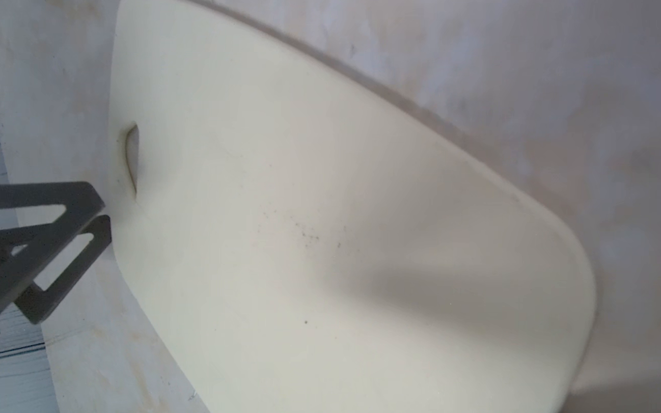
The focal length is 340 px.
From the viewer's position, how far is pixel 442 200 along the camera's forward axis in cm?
9.5

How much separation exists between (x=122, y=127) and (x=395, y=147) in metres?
0.200

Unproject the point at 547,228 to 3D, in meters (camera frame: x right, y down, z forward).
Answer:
(0.053, 0.005, 0.077)

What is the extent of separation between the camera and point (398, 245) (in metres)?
0.106

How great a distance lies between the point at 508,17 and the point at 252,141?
103mm

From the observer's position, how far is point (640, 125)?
0.063m

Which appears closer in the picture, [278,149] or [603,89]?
[603,89]

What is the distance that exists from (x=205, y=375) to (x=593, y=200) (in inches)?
8.40

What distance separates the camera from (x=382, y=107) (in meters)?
0.105

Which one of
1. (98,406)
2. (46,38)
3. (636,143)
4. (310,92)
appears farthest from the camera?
(98,406)

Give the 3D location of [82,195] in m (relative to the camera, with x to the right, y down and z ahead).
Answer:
(-0.167, -0.006, 0.265)

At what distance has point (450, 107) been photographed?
91 mm

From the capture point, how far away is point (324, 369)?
137 millimetres

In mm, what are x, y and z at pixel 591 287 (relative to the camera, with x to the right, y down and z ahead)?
(61, 18, 71)

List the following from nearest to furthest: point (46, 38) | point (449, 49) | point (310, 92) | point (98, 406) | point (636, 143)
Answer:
1. point (636, 143)
2. point (449, 49)
3. point (310, 92)
4. point (46, 38)
5. point (98, 406)

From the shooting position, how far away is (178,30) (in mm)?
176

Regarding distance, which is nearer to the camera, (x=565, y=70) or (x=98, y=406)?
(x=565, y=70)

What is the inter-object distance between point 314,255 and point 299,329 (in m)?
0.033

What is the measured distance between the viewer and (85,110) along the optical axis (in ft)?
0.937

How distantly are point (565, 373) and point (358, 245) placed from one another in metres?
0.068

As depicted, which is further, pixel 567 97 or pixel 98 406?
pixel 98 406

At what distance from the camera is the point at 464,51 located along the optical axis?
8.7 centimetres

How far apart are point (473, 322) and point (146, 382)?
284mm
